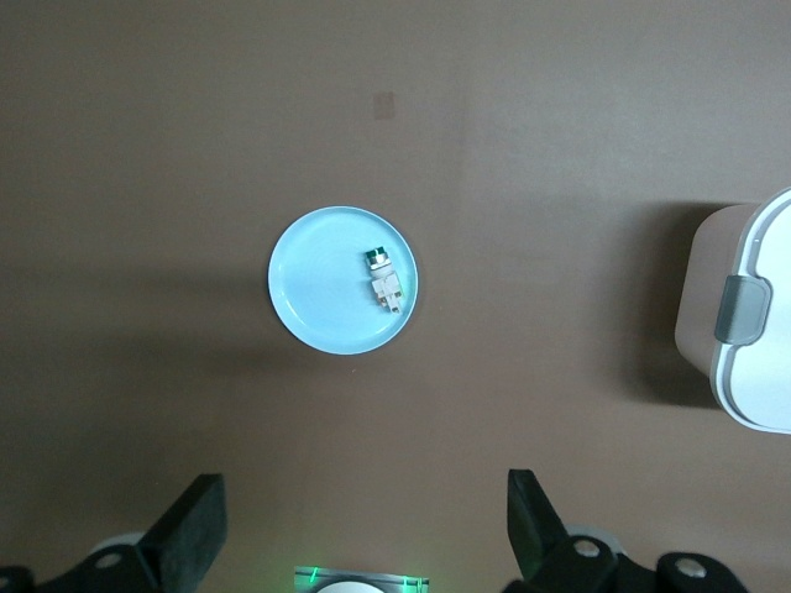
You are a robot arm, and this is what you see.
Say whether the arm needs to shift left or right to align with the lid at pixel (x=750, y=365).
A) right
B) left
A

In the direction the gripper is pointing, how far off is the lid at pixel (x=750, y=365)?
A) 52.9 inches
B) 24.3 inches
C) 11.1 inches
C

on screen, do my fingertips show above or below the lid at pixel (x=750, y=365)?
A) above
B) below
B

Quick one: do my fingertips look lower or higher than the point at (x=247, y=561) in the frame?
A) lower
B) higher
B

